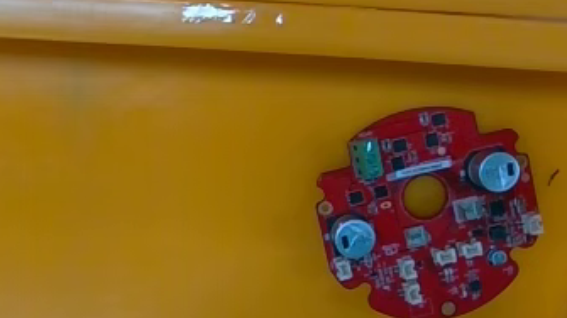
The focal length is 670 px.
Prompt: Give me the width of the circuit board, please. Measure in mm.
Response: around 91 millimetres

